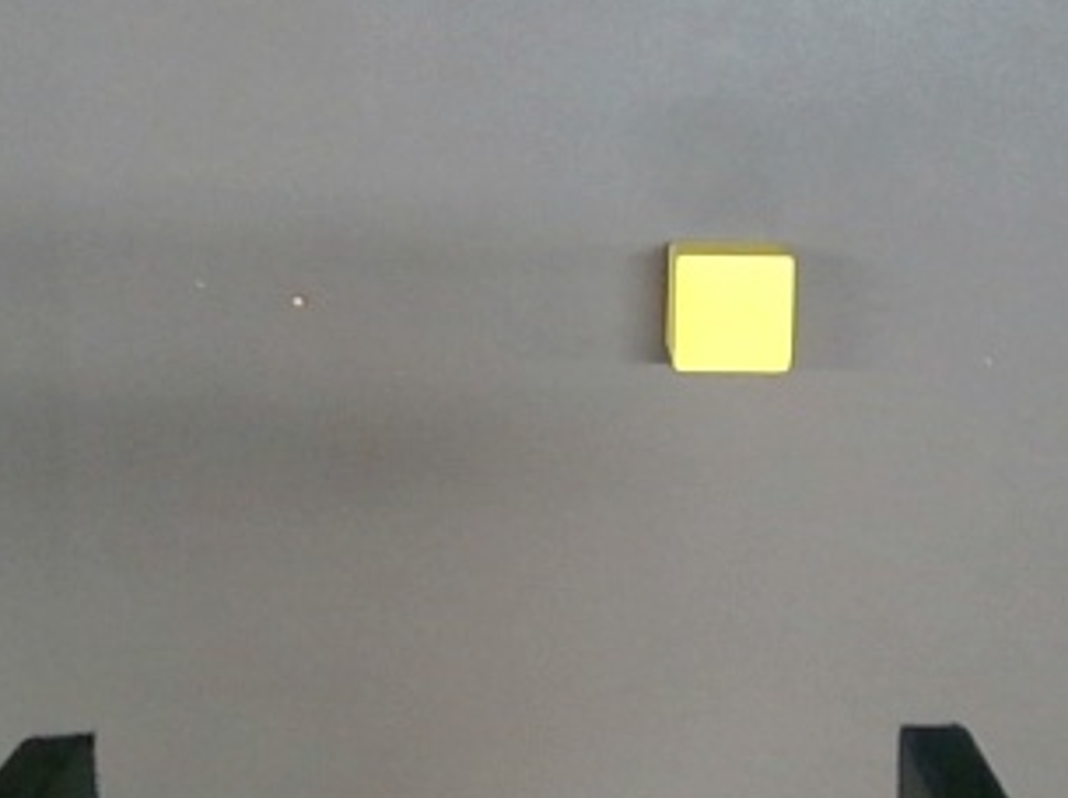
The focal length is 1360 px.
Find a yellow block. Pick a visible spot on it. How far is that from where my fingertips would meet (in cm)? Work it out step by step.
Where the fingertips would meet: pixel (500, 754), depth ~ 16.4 cm
Yellow block: pixel (733, 292), depth ~ 56.3 cm
Forward = object depth - fingertip depth = 56.3 - 16.4 = 39.9 cm
Right of the fingertips ~ 7.0 cm
Down from the fingertips ~ -4.7 cm
Distance = sqrt(forward**2 + right**2 + down**2) = sqrt(39.9**2 + 7.0**2 + (-4.7)**2) = 40.8 cm
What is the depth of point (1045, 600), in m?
0.631
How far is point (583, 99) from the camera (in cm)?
60.0
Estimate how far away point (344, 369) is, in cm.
61.8
